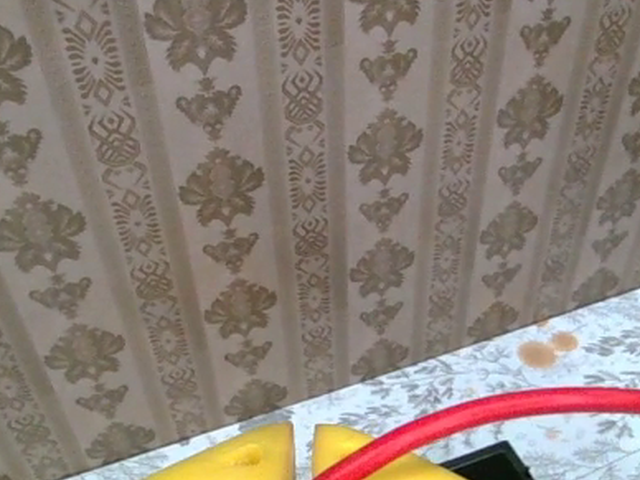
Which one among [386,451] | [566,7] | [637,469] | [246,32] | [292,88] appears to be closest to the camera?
[386,451]

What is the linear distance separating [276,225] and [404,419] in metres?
0.270

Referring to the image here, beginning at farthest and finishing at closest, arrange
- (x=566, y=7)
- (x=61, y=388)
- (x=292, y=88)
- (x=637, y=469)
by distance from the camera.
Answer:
(x=637, y=469), (x=61, y=388), (x=566, y=7), (x=292, y=88)

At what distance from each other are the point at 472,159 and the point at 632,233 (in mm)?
278

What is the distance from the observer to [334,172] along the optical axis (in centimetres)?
53.7

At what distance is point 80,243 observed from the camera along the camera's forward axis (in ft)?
1.594

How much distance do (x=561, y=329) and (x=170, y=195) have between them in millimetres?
506

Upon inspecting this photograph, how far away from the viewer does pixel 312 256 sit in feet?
1.914

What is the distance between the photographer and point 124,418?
0.618m

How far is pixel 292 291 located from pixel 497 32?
284mm

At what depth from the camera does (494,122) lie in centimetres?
57.0

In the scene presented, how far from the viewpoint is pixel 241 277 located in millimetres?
569

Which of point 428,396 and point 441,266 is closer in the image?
point 441,266

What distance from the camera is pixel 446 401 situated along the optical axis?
0.696m

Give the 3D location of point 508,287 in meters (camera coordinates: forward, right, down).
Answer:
(0.721, 0.207, 0.052)

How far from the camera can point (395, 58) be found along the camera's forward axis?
493 mm

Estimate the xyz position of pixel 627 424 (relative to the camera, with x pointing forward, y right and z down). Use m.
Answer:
(0.667, 0.311, 0.187)

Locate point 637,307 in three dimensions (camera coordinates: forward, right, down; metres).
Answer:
(0.792, 0.382, 0.081)

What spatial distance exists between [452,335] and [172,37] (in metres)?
0.467

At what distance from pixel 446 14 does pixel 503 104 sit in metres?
0.112

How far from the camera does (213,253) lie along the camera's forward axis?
1.773ft

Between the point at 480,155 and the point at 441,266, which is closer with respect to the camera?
the point at 480,155

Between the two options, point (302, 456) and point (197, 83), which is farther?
point (197, 83)
